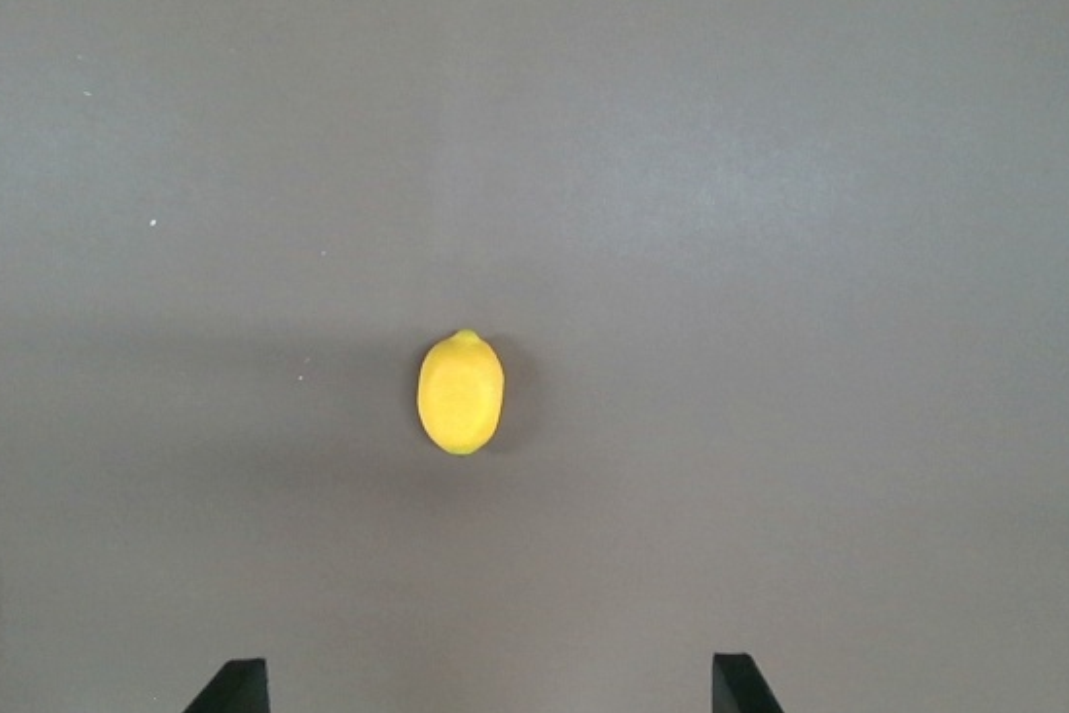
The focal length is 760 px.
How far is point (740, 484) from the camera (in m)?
0.591
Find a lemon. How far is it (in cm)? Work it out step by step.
Location: (460, 376)
Opposite edges: (460, 330), (460, 454)
Span in pixels = 454 - 330 = 124 px
Actual span: about 9.0 cm
Distance from the camera = focal length * actual span / span in pixels = 760 * 9.0 / 124 = 55.2 cm
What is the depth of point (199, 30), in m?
0.544
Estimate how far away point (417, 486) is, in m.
0.603
